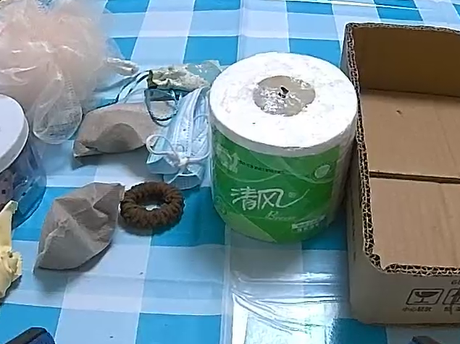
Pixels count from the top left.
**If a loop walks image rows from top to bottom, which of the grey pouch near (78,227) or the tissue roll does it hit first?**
The tissue roll.

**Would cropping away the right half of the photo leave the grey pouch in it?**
Yes.

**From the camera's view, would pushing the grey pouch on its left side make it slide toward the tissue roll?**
Yes.

